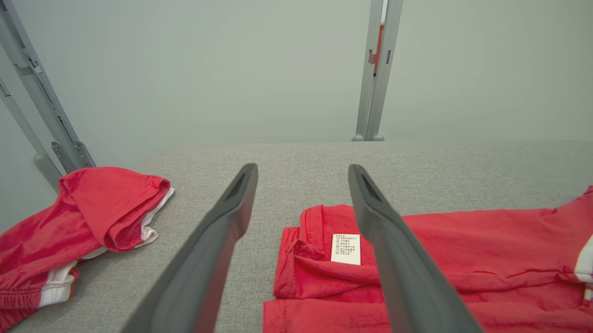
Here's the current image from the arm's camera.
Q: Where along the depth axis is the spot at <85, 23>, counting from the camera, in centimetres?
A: I'd say 57.9 cm.
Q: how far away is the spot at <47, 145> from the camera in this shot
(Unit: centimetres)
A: 71.5 cm or so.
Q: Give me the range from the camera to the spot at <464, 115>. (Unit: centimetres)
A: About 71.4 cm from the camera.
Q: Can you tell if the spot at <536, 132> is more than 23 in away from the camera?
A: Yes.
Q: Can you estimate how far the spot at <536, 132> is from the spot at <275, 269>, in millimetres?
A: ~1013 mm
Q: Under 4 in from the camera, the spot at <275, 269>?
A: No.
